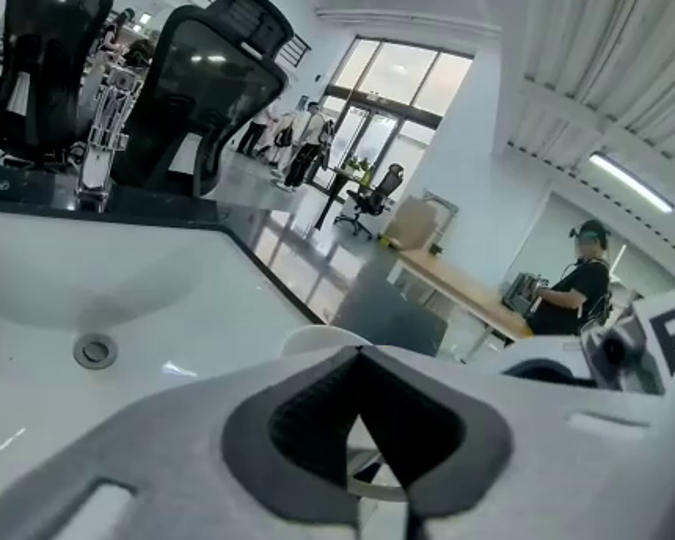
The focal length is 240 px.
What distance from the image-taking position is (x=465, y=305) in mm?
1354

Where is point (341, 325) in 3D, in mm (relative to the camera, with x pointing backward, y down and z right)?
(-326, 77, 5)

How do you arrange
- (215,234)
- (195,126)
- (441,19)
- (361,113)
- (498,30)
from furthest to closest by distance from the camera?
(361,113) → (441,19) → (498,30) → (195,126) → (215,234)

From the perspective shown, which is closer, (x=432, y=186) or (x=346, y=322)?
(x=346, y=322)

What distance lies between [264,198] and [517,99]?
10.903 ft

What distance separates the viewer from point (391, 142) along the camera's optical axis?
14.187 feet

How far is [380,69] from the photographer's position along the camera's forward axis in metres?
4.189

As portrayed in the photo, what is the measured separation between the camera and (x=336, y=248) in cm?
60.2

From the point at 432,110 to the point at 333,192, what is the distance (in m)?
3.664

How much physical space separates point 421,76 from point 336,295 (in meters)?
5.631

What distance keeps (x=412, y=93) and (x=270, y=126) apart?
3.193 meters

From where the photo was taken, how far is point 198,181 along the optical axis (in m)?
0.845

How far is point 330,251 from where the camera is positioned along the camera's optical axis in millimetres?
563

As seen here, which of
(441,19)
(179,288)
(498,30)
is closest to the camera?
(179,288)

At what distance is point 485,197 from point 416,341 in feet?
13.463

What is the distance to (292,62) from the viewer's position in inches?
172.08

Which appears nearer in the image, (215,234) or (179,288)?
(179,288)

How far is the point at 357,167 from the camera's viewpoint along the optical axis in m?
2.006

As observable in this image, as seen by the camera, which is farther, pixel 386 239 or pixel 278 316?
pixel 386 239

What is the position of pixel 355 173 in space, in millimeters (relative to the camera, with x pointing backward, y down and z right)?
(-1850, -802, 144)

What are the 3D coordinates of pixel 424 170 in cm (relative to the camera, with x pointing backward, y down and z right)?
(-387.3, -180.2, 158.7)

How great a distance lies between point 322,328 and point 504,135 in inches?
154.80

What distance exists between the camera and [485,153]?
129.95 inches
